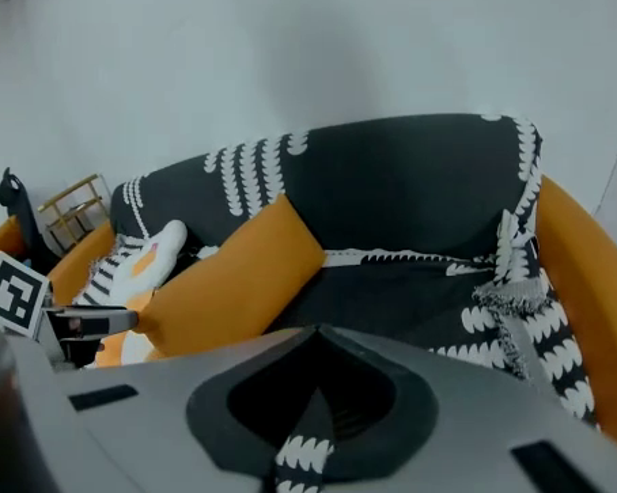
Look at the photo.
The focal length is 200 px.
1. What distance is the throw at (404, 281) from the camera at? Report lengths in centimeters. Just the number.
37.7
2. Distance between the surface at (442, 270) and the throw at (404, 281) please
Report lengths in centimeters. Just the number.
8.4
3. How far away from the viewer does the surface at (472, 217) sit? Report lengths in centimeters. Just the number.
32.3
4. The surface at (265, 211) is how far from the camera? Report lengths in centimeters. Just the number.
40.7
5. how about the surface at (298, 231), is it farther than 64 centimeters from the camera
Yes or no?
no
6. Say the depth of the surface at (442, 270). Report lengths in centimeters. Just the number.
36.6
7. Estimate how far the surface at (298, 231) lies from the surface at (265, 211) in the physical scene. Report lengths in centimeters. Just the number.
7.8
